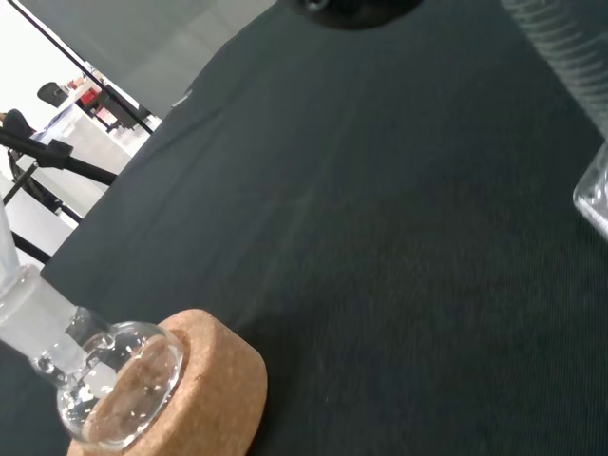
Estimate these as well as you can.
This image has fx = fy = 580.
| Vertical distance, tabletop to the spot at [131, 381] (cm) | 4 |
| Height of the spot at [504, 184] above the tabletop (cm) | 0 |
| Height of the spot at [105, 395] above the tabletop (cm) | 5 |
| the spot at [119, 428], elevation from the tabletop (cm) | 4 |
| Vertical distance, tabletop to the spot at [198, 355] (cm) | 3 |
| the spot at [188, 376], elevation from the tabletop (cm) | 3 |
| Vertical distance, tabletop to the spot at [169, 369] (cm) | 3 |
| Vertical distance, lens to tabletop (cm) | 12 |
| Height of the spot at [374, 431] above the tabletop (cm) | 0 |
